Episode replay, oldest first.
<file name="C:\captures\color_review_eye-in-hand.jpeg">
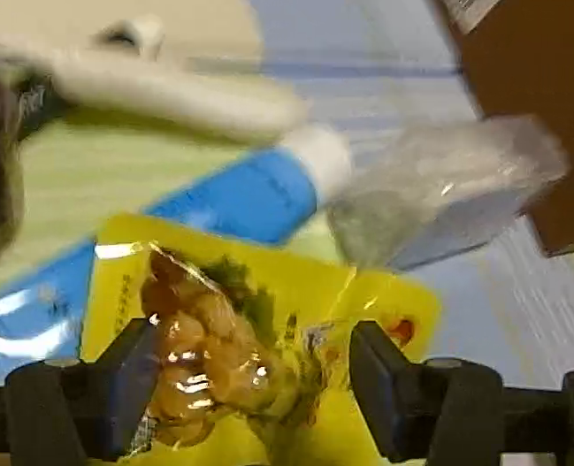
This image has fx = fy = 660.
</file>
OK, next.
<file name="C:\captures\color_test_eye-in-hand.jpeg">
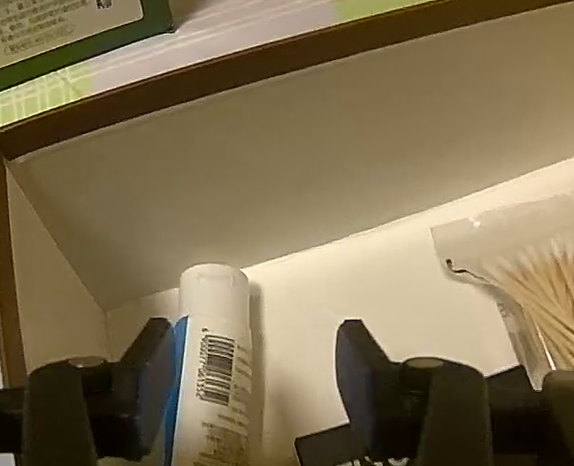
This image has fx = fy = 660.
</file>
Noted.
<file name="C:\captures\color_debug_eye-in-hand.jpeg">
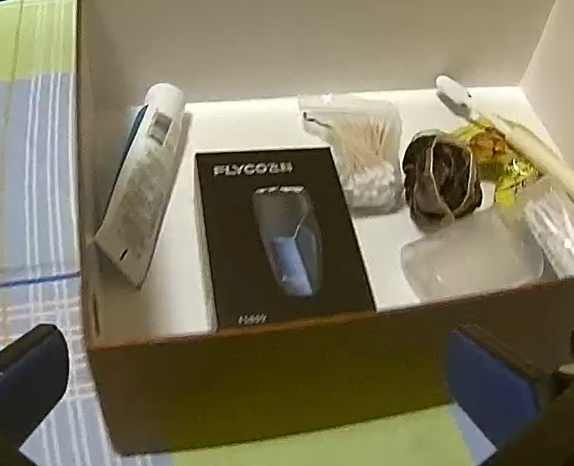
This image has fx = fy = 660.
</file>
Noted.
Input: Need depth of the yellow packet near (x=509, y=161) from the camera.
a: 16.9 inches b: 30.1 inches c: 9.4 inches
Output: a
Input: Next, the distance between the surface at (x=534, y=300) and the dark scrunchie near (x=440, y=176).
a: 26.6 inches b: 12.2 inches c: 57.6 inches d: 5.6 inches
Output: d
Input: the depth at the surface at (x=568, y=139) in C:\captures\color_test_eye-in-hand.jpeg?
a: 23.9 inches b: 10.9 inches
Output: b
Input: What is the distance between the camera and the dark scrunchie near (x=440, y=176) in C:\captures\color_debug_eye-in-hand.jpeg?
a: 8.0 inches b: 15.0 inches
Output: b
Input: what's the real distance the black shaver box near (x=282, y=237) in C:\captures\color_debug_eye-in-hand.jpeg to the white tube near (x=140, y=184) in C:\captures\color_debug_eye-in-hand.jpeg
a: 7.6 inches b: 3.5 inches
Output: b
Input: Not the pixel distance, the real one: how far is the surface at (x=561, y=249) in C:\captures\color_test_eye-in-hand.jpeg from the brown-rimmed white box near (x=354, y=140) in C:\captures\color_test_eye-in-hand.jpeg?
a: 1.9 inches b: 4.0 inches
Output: b
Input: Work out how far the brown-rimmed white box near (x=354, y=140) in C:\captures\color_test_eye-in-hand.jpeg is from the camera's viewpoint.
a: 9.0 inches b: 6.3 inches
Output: a
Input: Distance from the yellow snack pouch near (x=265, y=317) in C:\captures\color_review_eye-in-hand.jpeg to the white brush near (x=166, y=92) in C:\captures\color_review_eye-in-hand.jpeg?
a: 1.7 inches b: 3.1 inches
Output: b
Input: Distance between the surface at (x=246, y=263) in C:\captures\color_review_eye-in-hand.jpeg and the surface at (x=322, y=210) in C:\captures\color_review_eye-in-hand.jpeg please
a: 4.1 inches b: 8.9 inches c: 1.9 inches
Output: c
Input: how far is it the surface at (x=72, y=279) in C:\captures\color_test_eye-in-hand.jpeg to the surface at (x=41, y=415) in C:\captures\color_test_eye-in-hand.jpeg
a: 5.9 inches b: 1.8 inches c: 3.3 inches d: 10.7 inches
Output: a
